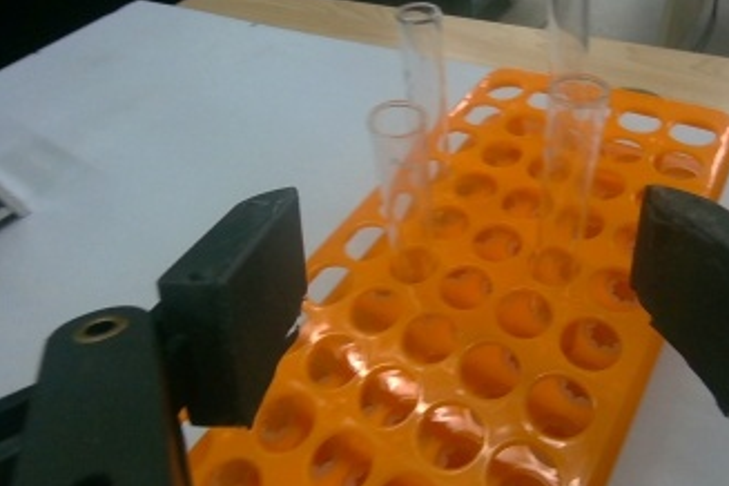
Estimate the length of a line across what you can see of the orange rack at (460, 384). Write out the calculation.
Physical size ≈ 12.2 cm
Opposite edges: (322, 246), (648, 374)
Apparent size = √((648 − 322)² + (374 − 246)²) = 350 px
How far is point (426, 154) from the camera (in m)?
0.13
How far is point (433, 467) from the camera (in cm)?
13.1
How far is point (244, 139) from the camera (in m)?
0.33
